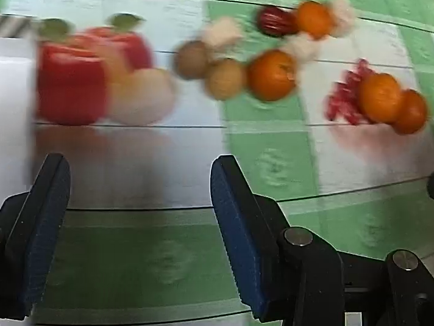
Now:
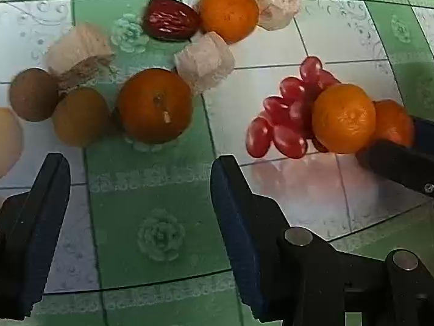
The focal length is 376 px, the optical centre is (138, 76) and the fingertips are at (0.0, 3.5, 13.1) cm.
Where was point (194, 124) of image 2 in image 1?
[291, 93]
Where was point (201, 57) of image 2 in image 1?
[298, 48]
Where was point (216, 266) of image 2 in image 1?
[311, 192]
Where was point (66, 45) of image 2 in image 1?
[218, 29]
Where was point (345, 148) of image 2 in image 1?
[387, 118]
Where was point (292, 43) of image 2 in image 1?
[350, 48]
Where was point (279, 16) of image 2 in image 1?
[344, 28]
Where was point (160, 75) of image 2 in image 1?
[282, 55]
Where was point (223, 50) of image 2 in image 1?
[311, 45]
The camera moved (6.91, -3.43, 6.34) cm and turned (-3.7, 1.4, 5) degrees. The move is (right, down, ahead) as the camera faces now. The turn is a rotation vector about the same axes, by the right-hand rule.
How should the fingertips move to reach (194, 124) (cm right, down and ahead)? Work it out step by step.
In image 1: (291, 93)
Lens distortion: too large to triangulate
Depth by eye ~ 17.3 cm
Right of the camera = (x - centre x) * depth / focal length = (194 - 138) * 17.3 / 376 = 2.6 cm
Down from the camera = (y - centre y) * depth / focal length = (124 - 76) * 17.3 / 376 = 2.2 cm
From the fingertips = (right, down, depth) - fingertips = (2.6, 2.2, 17.3) - (0.0, 3.5, 13.1) = (2.6, -1.3, 4.2) cm
If I closed now, would that point be between the fingertips? no
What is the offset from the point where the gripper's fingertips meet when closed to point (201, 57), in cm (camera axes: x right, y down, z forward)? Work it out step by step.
In image 1: (298, 48)
Lens distortion: too large to triangulate
Depth by eye ~ 16.2 cm
Right of the camera = (x - centre x) * depth / focal length = (201 - 138) * 16.2 / 376 = 2.7 cm
Down from the camera = (y - centre y) * depth / focal length = (57 - 76) * 16.2 / 376 = -0.8 cm
From the fingertips = (right, down, depth) - fingertips = (2.7, -0.8, 16.2) - (0.0, 3.5, 13.1) = (2.7, -4.3, 3.1) cm
If I closed now, would that point be between the fingertips? no
